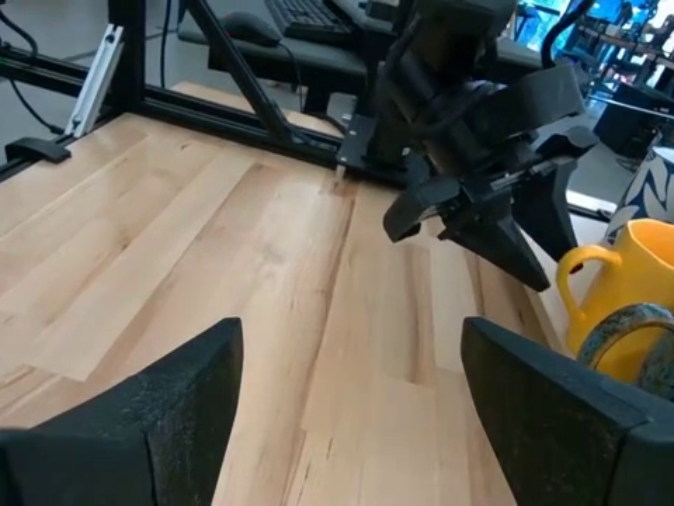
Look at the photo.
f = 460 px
In camera coordinates, the handle at (638, 316) has a depth of 220 mm.
Relative to the jaws, the side-to-side position of the orange-yellow mug is 197 mm right.
Counting only the direction the gripper points, the orange-yellow mug is ahead of the jaw tips by 179 mm.
The side-to-side move that centers the gripper on the handle at (638, 316) is 146 mm right.
